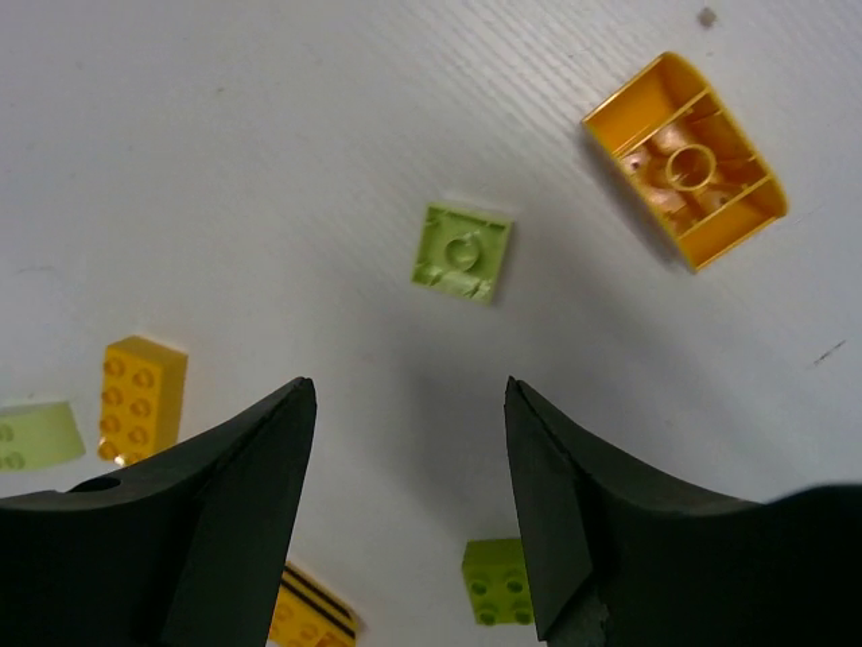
Always grabbing the rightmost remaining item in view, which of the orange lego @ (x=666, y=128) or the lime green lego @ (x=462, y=245) gets picked second?
(A) the orange lego
(B) the lime green lego
(B)
If the robot grabbed the lime green lego @ (x=462, y=245) when it meant to grab the orange lego @ (x=666, y=128), did it err to the right or left?
(A) right
(B) left
(B)
